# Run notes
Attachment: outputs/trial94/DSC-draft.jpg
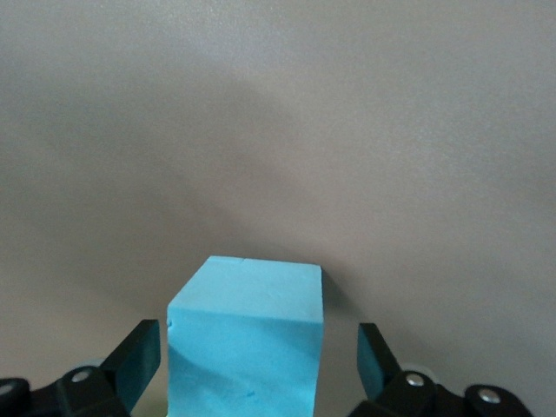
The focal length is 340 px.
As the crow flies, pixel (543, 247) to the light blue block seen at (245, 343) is 155 mm.
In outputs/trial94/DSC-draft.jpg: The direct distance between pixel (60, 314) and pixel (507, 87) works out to 270 mm.
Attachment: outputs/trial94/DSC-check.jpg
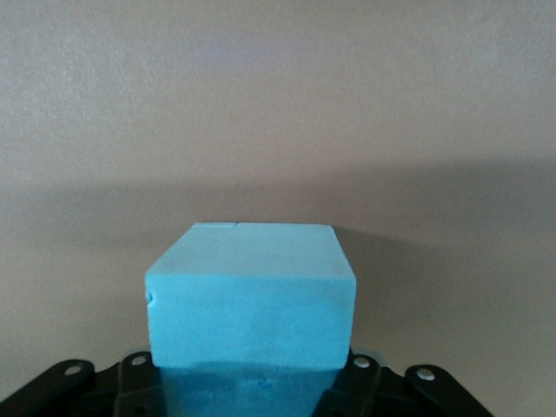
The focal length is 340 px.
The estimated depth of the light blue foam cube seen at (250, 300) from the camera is 99 mm.
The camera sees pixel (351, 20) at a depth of 131 mm.
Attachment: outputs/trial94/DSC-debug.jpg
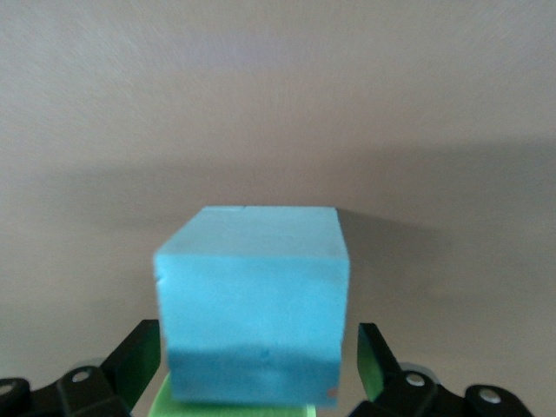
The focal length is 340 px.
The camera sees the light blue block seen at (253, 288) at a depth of 104 mm.
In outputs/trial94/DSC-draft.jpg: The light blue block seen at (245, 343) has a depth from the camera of 126 mm.
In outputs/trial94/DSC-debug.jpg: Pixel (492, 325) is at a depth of 167 mm.
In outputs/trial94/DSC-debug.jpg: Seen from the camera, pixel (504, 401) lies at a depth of 93 mm.
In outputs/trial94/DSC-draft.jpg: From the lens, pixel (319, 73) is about 159 mm away.
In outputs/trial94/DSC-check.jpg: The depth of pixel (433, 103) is 137 mm.
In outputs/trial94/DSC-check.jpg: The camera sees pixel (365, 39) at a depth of 132 mm.
